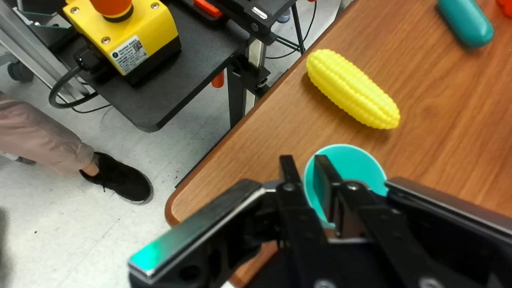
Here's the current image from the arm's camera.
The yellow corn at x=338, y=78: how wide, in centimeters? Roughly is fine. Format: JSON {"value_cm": 3}
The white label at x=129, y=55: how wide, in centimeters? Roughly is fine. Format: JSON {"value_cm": 3}
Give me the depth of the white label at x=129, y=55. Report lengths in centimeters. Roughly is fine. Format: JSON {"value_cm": 28}
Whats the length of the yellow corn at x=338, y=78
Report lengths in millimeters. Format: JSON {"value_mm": 92}
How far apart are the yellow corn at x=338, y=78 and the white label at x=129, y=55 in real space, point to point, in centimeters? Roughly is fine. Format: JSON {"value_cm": 19}
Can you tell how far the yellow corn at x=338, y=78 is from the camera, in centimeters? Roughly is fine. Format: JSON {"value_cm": 24}
